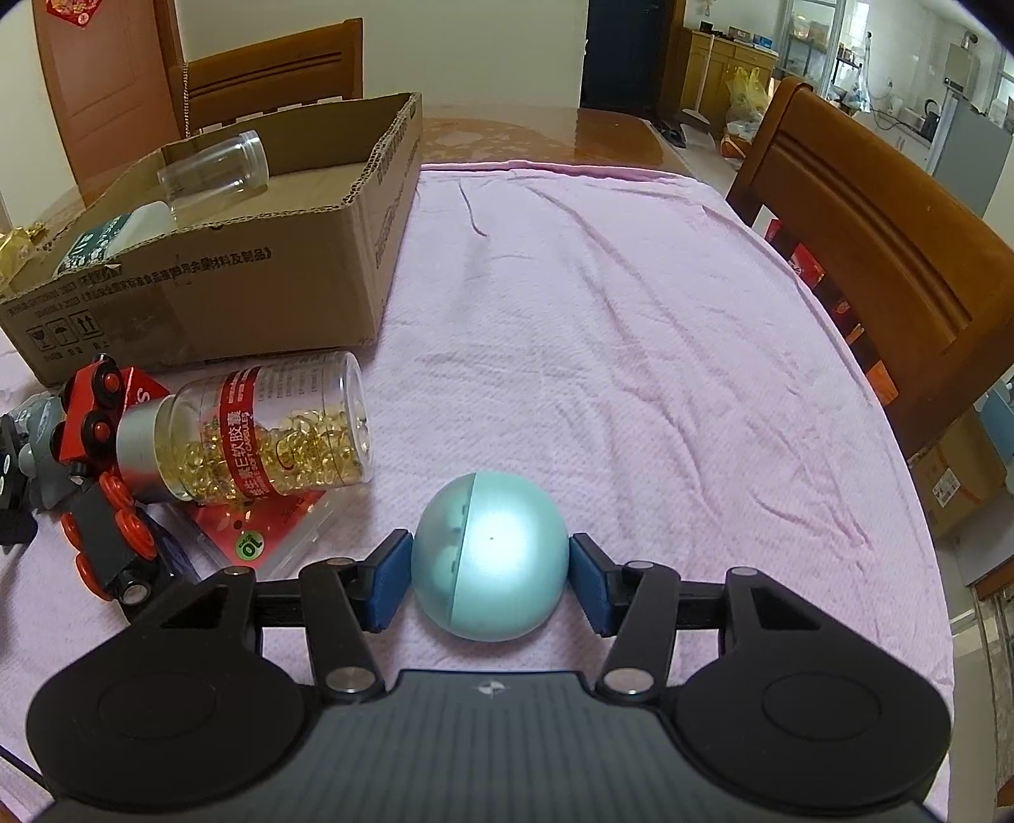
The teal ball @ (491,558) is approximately 0.043 metres in width.
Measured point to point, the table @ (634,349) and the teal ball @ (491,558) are 0.145 metres apart.
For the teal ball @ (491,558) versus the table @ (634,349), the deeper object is the table.
